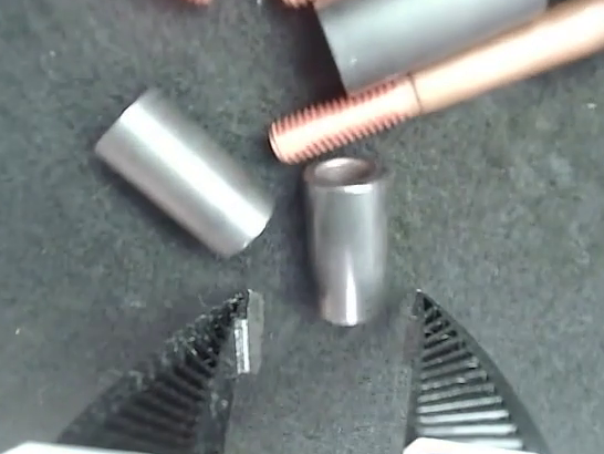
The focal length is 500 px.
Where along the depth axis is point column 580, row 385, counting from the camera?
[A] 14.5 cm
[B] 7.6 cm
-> A
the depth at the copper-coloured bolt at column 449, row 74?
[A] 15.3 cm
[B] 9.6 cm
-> B
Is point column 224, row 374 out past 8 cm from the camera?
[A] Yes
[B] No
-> A
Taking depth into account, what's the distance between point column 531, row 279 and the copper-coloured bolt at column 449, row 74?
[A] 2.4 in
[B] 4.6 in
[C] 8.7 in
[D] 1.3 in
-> A
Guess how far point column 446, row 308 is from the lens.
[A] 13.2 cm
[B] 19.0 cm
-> A
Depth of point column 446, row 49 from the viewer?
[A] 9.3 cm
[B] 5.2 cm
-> A
